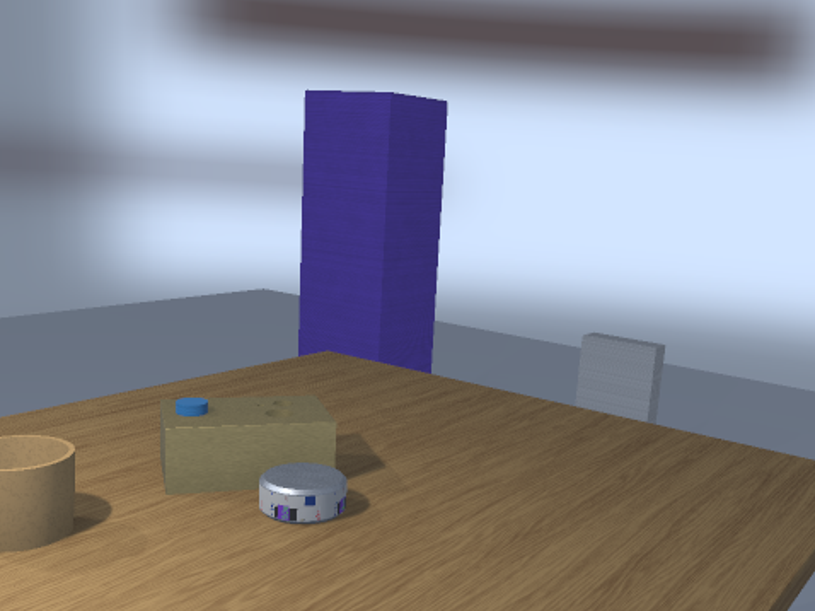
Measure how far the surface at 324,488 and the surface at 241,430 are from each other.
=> approximately 12.2 centimeters
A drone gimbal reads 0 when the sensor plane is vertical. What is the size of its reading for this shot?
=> approximately 9°
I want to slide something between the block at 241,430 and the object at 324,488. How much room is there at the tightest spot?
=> approximately 1.9 centimeters
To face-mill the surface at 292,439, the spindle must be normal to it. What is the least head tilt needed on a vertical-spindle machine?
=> approximately 90°
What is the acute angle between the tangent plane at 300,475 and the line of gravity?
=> approximately 90°
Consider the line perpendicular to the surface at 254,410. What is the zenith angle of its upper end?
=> approximately 0°
